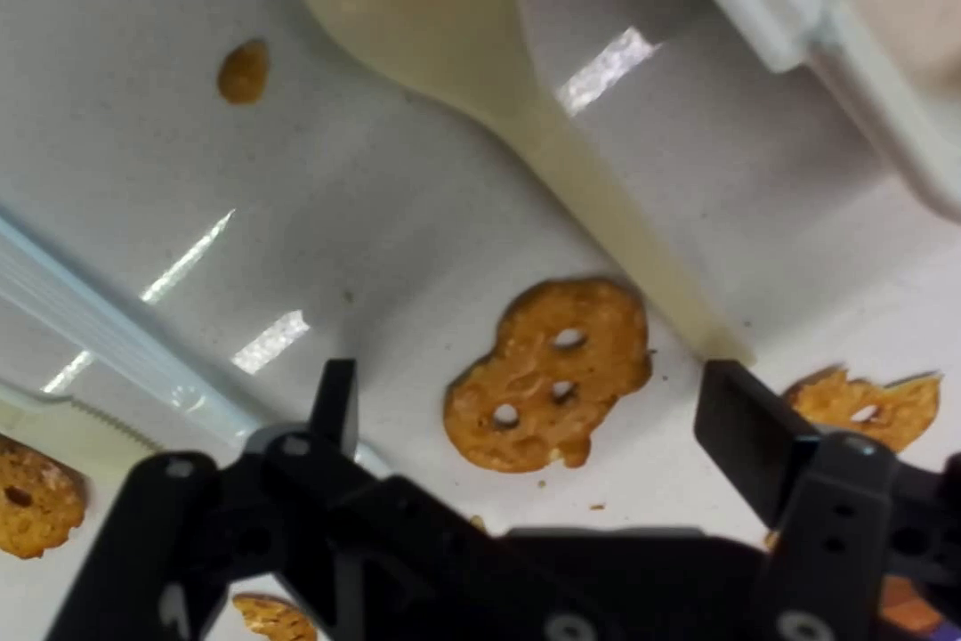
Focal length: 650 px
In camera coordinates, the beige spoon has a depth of 5.2 inches.
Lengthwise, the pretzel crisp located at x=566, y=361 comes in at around 2.4 inches.
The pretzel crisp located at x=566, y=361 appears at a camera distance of 6.5 inches.
